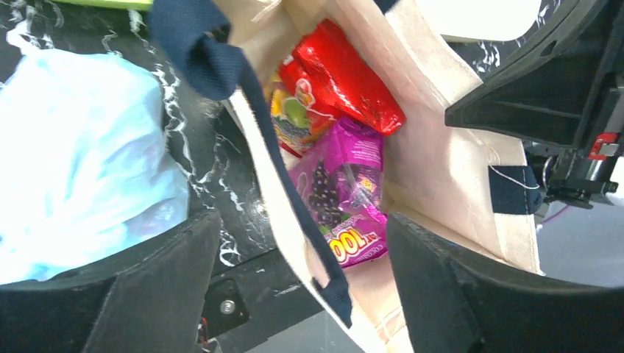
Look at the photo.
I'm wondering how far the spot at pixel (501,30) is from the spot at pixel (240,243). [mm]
They're about 469 mm apart.
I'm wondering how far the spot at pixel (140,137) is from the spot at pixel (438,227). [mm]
They're about 298 mm apart.
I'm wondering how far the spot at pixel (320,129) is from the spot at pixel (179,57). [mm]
They're about 210 mm apart.
